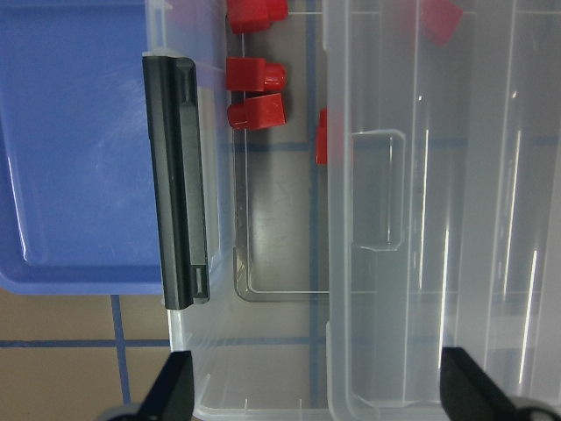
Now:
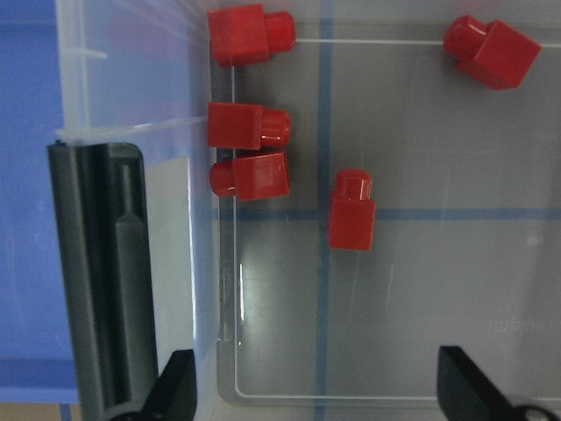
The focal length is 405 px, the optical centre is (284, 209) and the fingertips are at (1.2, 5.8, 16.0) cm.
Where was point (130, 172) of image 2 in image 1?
[188, 76]
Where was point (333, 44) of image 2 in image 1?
[316, 15]
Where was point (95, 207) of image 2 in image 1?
[171, 93]
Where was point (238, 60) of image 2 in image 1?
[247, 28]
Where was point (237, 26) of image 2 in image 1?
[247, 1]
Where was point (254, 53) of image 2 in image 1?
[258, 21]
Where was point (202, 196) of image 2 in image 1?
[222, 128]
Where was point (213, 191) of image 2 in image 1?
[230, 125]
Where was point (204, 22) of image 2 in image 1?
[222, 0]
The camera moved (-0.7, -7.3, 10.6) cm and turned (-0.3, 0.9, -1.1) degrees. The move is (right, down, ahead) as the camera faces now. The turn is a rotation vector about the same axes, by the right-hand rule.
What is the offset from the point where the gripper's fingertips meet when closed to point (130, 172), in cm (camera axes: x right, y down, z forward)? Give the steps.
Same point in image 1: (188, 76)
Lens distortion: small
Corrected for the turn = (188, 76) rotated by (0.3, -0.9, 1.1) degrees = (184, 71)
Shift in y = 71 - 172 = -101 px
Pixels from centre = 71 - 209 = -138 px
Depth = (focal length * move down - pixels from centre * move ahead) / shift = (405 * (-7.3) - (-138) * 10.6) / (-101) = (-2956.5 - (-1462.8)) / (-101) = -1493.7 / (-101) = 14.8 cm
Right of the camera = (x - centre x) * depth / focal length = (130 - 284) * 14.8 / 405 = -5.6 cm
Down from the camera = (y - centre y) * depth / focal length = (172 - 209) * 14.8 / 405 = -1.4 cm
Offset = (right, down, depth) - fingertips = (-5.6, -1.4, 14.8) - (1.2, 5.8, 16.0) = (-6.8, -7.2, -1.2) cm
Would closing now pinch that exact spot? no
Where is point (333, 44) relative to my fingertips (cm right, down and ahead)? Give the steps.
Same point in image 1: (316, 15)
Lens distortion: small
Corrected for the turn = (316, 15) rotated by (0.3, -0.9, 1.1) degrees = (313, 13)
Shift in y = 13 - 44 = -31 px
Pixels from centre = 13 - 209 = -196 px
Depth = (focal length * move down - pixels from centre * move ahead) / shift = (405 * (-7.3) - (-196) * 10.6) / (-31) = (-2956.5 - (-2077.6)) / (-31) = -878.9 / (-31) = 28.4 cm
Right of the camera = (x - centre x) * depth / focal length = (333 - 284) * 28.4 / 405 = 3.4 cm
Down from the camera = (y - centre y) * depth / focal length = (44 - 209) * 28.4 / 405 = -11.6 cm
Offset = (right, down, depth) - fingertips = (3.4, -11.6, 28.4) - (1.2, 5.8, 16.0) = (2.2, -17.4, 12.4) cm
Would closing now pinch that exact spot? no
